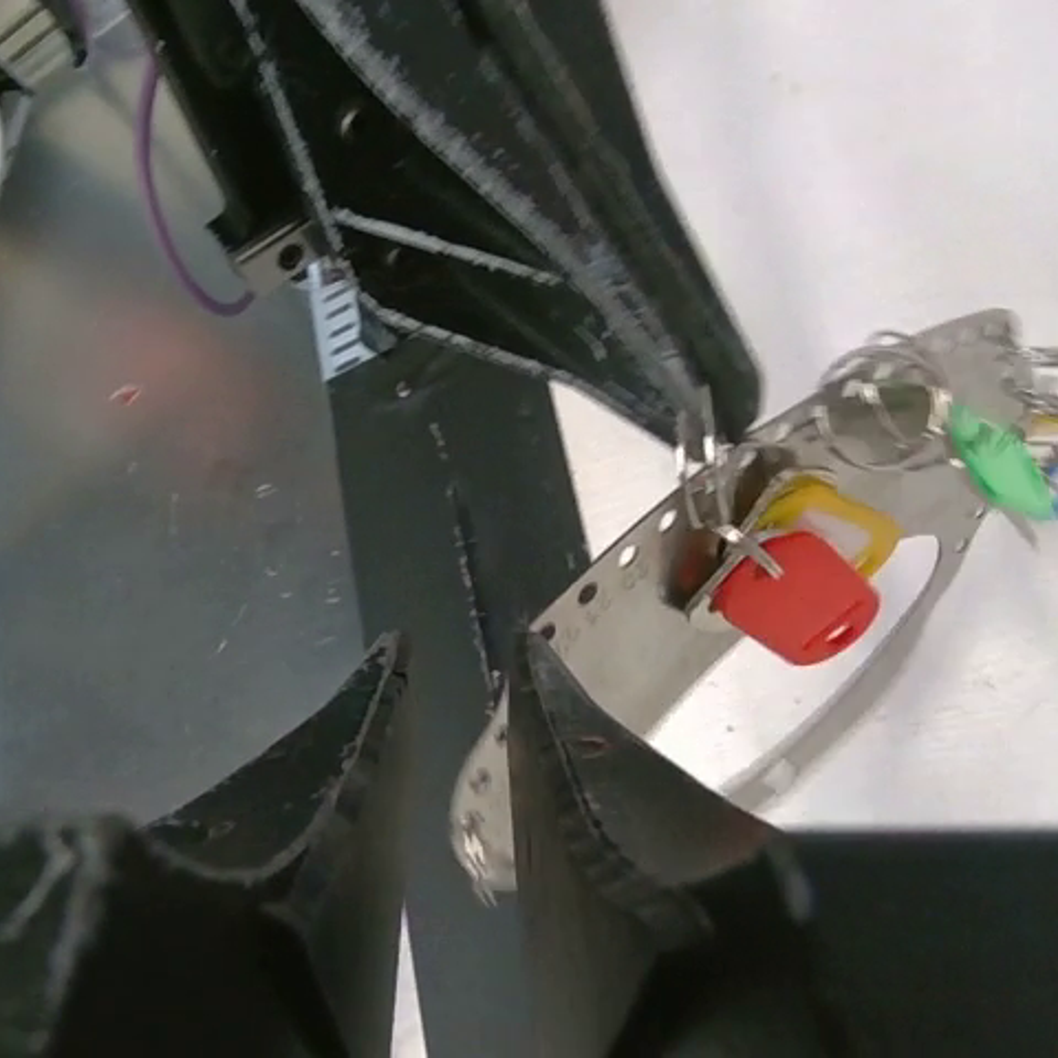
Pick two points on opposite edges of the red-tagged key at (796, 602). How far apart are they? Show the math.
Actual span ~ 2.0 cm
Edges: (758, 641), (841, 558)
Apparent span = sqrt((841 - 758)**2 + (641 - 558)**2) = 117 px
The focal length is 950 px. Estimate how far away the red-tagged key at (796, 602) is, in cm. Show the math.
Depth = focal length * actual span / apparent span = 950 * 2.0 / 117 = 16.2 cm
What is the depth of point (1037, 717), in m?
0.337
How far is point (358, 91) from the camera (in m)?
0.158
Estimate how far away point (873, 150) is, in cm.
40.2
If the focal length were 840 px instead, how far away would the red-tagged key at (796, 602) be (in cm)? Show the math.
Depth = focal length * actual span / apparent span = 840 * 2.0 / 117 = 14.4 cm
